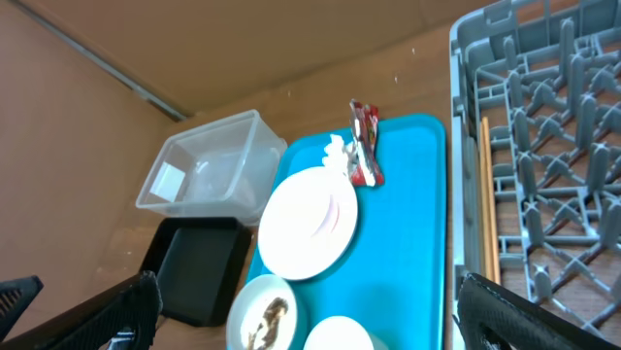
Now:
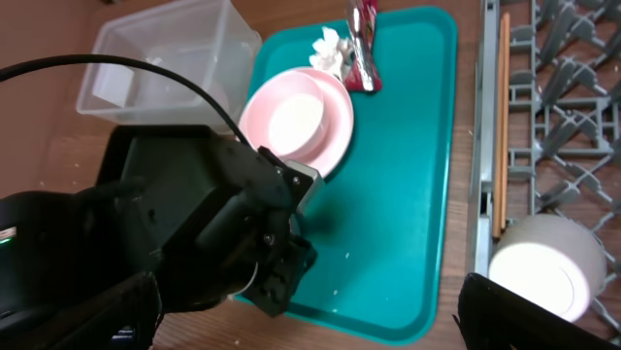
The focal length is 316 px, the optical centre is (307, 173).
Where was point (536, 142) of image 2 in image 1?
[524, 229]
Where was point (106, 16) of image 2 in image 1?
[171, 131]
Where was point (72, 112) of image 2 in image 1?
[133, 207]
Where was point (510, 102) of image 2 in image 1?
[496, 192]
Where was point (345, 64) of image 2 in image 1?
[353, 163]
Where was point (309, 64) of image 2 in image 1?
[322, 164]
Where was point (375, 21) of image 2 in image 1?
[377, 127]
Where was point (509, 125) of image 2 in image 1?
[498, 214]
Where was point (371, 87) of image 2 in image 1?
[373, 182]
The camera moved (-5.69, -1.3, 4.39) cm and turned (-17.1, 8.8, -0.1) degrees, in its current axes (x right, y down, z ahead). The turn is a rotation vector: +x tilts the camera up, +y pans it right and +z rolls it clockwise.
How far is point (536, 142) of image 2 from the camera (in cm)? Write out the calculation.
Same point in image 1: (524, 229)
Lens distortion: small
With the camera's turn undone = (524, 229) rotated by (17.1, -8.8, 0.1) degrees = (458, 133)
Shift in x = 458 - 536 = -78 px
Pixels from centre = 458 - 307 = 151 px
Depth = (focal length × move right - pixels from centre × move ahead) / shift = (316 × (-5.69) - 151 × 4.39) / (-78) = (-1798.04 - 662.89) / (-78) = -2460.93 / (-78) = 31.6 cm
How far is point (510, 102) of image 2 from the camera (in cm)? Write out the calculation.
Same point in image 1: (496, 192)
Lens distortion: small
With the camera's turn undone = (496, 192) rotated by (17.1, -8.8, 0.1) degrees = (439, 98)
Shift in x = 439 - 510 = -71 px
Pixels from centre = 439 - 307 = 132 px
Depth = (focal length × move right - pixels from centre × move ahead) / shift = (316 × (-5.69) - 132 × 4.39) / (-71) = (-1798.04 - 579.48) / (-71) = -2377.52 / (-71) = 33.5 cm
